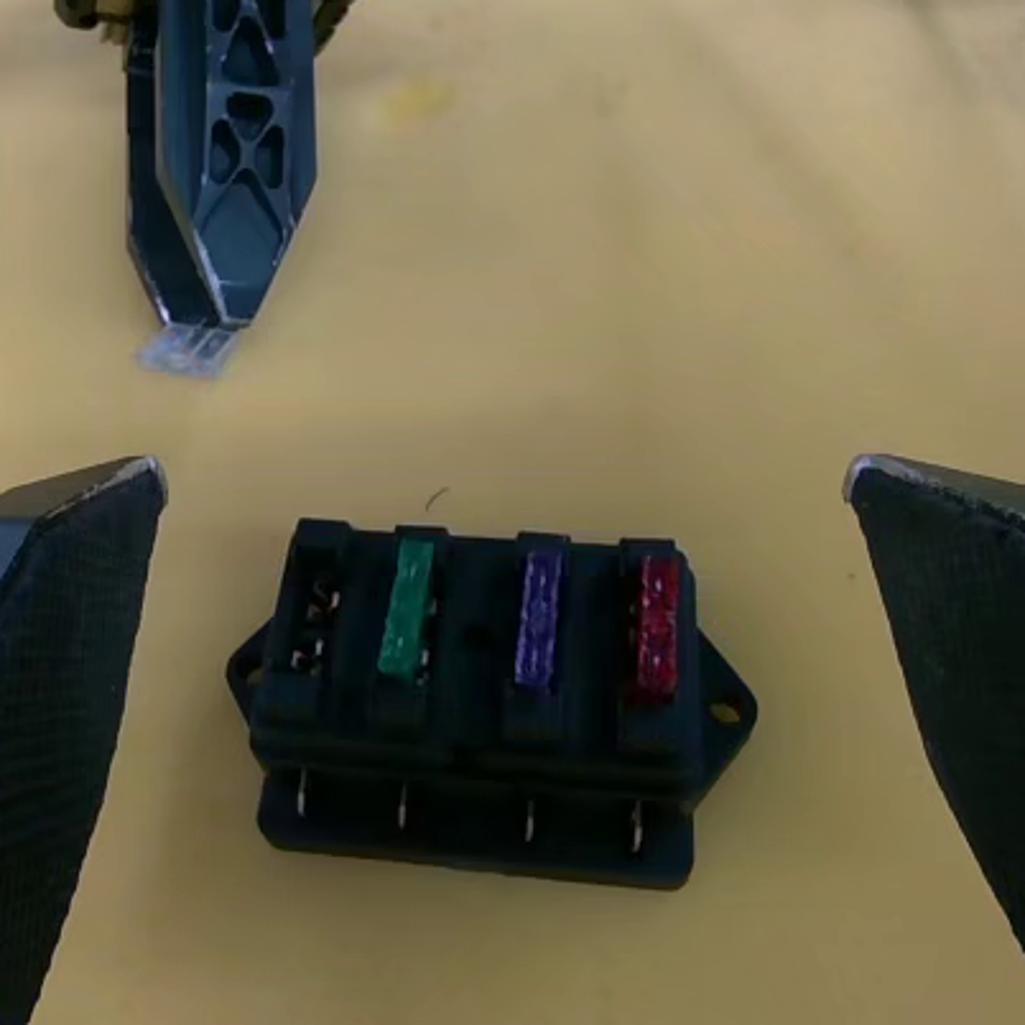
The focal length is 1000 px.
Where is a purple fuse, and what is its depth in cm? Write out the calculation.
Location: (541, 597)
Opposite edges: (533, 689), (542, 552)
Span in pixels = sqrt((542 - 533)**2 + (689 - 552)**2) = 137 px
Physical span ~ 2.0 cm
Depth = focal length * physical span / span in pixels = 1000 * 2.0 / 137 = 14.6 cm
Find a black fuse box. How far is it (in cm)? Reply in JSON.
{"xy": [518, 705], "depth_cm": 13.0}
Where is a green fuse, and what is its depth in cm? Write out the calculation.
Location: (409, 597)
Opposite edges: (398, 678), (415, 541)
Span in pixels = sqrt((415 - 398)**2 + (678 - 541)**2) = 138 px
Physical span ~ 2.0 cm
Depth = focal length * physical span / span in pixels = 1000 * 2.0 / 138 = 14.5 cm
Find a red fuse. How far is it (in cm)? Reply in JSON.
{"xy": [659, 572], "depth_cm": 13.9}
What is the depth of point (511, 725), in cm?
12.8
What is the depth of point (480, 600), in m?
0.143
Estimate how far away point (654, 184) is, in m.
0.227
